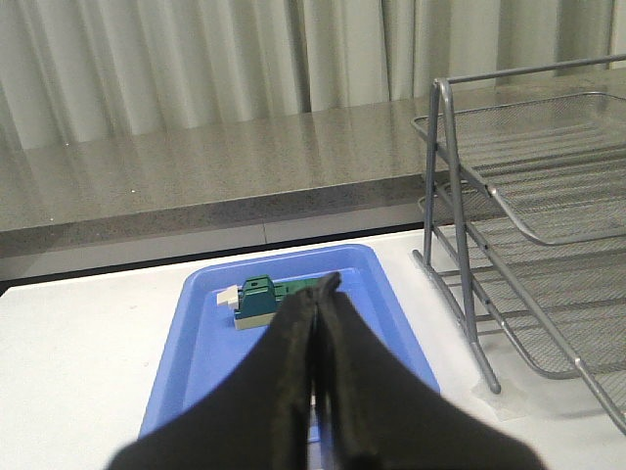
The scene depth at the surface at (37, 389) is 531 mm.
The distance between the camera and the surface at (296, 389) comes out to 76 mm.
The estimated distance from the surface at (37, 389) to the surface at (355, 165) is 538 mm.
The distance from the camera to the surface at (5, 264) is 756 mm.
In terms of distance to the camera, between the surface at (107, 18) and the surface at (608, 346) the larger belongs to the surface at (107, 18).
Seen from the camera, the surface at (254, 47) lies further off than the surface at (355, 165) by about 405 mm.
